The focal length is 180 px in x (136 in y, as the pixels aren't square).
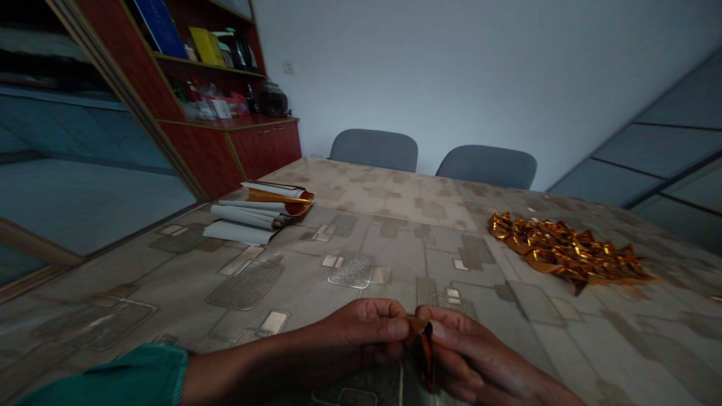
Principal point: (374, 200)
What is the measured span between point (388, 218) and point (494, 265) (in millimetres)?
250

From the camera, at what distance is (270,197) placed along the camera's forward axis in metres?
0.41

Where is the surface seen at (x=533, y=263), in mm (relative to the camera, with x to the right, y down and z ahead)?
(318, 167, 355)

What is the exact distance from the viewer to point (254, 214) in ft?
1.04

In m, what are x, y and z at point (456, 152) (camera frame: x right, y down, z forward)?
(0.357, -0.278, 0.777)

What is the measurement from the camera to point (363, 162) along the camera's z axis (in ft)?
2.59

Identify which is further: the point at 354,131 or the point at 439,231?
the point at 354,131

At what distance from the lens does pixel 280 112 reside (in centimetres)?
142.3

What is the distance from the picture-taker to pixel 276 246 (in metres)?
0.33

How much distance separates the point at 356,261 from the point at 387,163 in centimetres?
61.3

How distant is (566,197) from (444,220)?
2.118 feet

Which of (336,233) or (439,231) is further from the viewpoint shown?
(439,231)

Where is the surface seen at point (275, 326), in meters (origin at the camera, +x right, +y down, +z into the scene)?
(-0.121, 0.204, 0.217)

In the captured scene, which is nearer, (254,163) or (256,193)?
(256,193)

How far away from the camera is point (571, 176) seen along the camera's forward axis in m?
1.50

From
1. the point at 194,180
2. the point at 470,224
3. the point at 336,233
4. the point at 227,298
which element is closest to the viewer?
the point at 227,298

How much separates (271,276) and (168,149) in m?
1.47

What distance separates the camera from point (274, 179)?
1.824ft

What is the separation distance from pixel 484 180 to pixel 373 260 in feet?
2.33

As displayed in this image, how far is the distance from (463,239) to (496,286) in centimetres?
12.8

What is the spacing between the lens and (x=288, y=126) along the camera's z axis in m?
1.51

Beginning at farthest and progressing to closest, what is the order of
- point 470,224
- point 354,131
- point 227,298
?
point 354,131 > point 470,224 > point 227,298

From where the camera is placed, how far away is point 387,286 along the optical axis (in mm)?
281
